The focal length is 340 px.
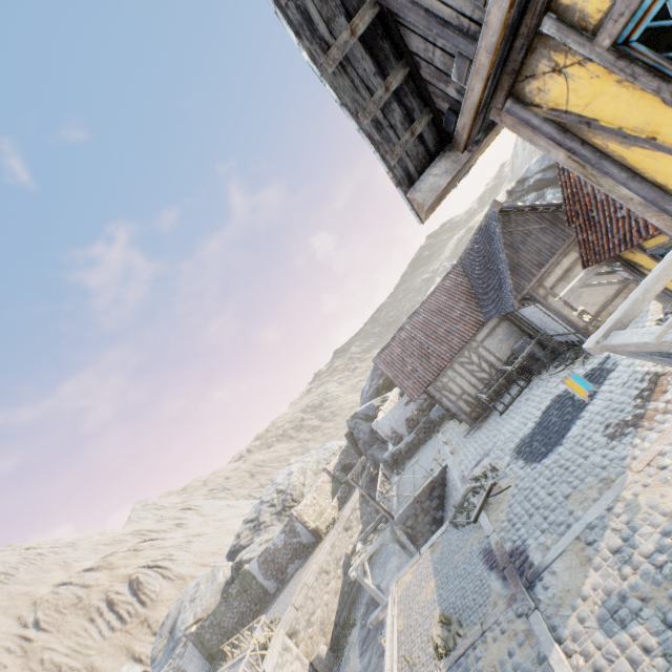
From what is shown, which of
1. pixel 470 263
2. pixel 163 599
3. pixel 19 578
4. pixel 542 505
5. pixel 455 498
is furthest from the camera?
pixel 19 578

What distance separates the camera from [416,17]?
233 cm

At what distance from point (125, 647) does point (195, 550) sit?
643 inches

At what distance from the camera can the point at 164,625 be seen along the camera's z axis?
32469 mm

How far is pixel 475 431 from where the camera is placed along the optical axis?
631 inches

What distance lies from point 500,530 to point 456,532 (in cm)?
225

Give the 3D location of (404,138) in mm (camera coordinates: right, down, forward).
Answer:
(623, -1792, 3043)

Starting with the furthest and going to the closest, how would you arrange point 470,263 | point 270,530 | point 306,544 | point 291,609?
point 270,530 > point 306,544 > point 291,609 > point 470,263

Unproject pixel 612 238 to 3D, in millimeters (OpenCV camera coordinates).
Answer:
(6211, -2180, 7543)

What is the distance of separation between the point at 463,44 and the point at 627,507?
8.14m

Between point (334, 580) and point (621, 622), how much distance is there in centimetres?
2201

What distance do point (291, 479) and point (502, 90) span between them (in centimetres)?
4136

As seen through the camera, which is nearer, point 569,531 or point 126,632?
point 569,531

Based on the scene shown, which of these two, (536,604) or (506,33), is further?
(536,604)

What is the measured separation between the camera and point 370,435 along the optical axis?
32.6 metres

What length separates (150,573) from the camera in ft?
173

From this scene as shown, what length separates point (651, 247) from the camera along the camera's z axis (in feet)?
23.7

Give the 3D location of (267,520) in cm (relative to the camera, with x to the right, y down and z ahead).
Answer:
(-727, 1947, 3550)

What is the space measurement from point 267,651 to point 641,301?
22516mm

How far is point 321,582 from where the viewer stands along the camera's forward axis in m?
22.3

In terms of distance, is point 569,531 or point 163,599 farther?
point 163,599

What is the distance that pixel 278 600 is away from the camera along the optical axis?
81.0ft

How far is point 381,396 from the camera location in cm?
3497
